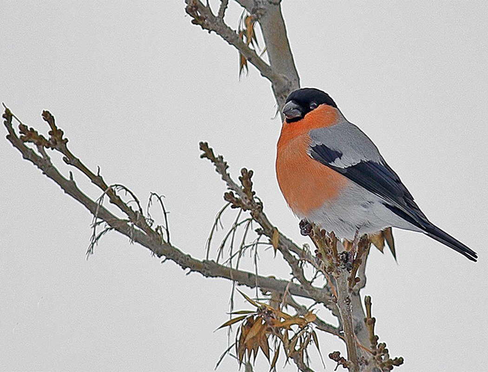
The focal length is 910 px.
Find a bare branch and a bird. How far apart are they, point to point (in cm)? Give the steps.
Bare branch: at (139, 220), depth ≈ 51.3 cm
Bird: at (343, 176), depth ≈ 55.9 cm
Gap in the image plane ≈ 12.2 cm
Depth gap = 55.9 − 51.3 = 4.6 cm
Distance = √(gap in the image plane² + depth gap²) = √(12.2² + 4.6²) = 13.0 cm
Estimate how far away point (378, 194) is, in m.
0.55
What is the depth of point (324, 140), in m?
0.58
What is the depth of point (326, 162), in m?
0.57
